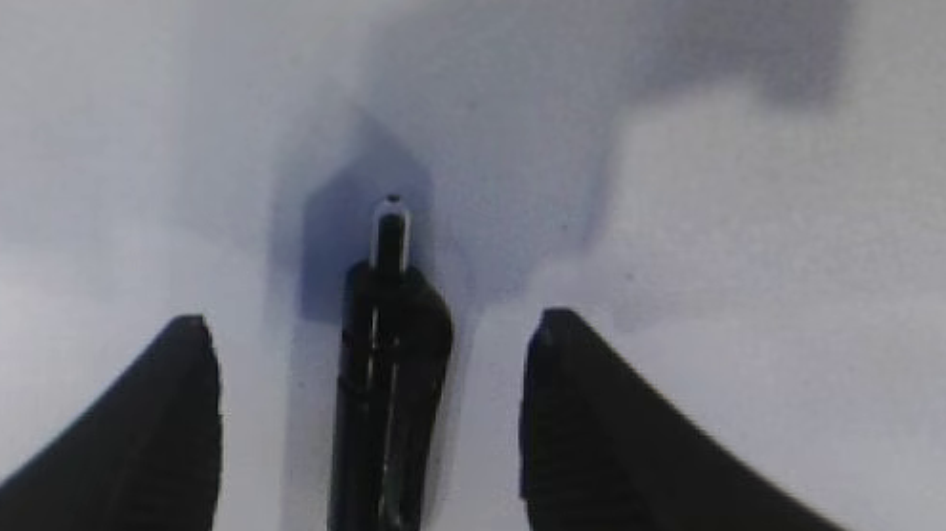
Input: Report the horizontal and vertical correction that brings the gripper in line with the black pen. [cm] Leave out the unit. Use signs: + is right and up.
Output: [+0.4, -1.8]
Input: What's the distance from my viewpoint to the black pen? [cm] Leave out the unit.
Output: 13.2
